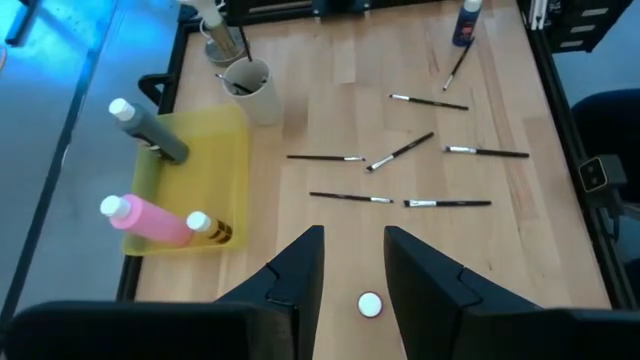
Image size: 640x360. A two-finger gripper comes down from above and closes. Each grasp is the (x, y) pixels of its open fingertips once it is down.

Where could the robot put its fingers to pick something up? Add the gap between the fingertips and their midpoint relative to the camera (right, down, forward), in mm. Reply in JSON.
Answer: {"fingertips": [[227, 97], [273, 71]], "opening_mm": 90, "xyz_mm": [-124, -170, 558]}

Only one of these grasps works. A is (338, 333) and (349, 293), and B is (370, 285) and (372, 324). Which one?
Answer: B

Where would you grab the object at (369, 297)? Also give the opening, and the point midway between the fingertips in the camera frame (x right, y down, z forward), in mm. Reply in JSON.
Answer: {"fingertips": [[354, 316], [385, 294]], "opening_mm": 48, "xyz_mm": [60, 156, 413]}

